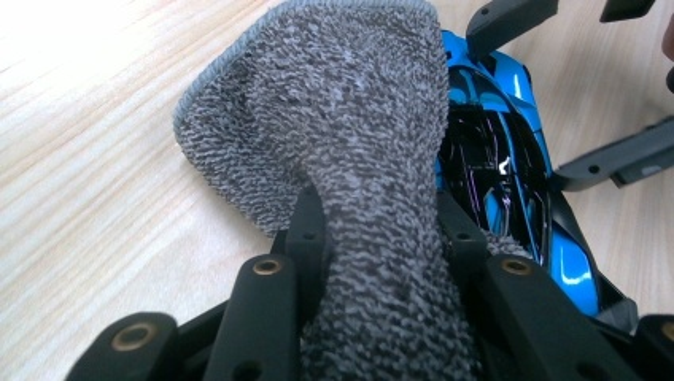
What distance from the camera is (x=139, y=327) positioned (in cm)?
5.5

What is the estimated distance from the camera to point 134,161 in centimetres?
13.0

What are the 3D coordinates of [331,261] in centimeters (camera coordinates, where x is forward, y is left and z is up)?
(7.1, 0.1, -1.5)

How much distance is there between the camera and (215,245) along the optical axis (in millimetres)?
124

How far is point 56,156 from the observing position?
12.5 cm

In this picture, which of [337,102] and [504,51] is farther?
[504,51]

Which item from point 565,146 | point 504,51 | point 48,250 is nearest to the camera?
point 48,250

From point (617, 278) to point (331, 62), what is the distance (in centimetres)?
16.3

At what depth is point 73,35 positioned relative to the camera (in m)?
0.146

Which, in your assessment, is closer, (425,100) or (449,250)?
(449,250)

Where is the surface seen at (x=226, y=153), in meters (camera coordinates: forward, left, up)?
(0.101, 0.032, 0.011)

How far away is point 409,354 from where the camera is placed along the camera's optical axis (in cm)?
6.1

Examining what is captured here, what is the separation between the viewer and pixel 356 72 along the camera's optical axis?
9.0cm

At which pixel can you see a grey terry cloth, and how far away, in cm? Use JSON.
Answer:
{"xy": [334, 119], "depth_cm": 8.6}

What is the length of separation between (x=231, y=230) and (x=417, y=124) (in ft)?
0.256

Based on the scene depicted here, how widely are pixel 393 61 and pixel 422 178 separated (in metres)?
0.035

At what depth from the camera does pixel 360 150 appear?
0.081m

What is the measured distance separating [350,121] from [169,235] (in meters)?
0.080
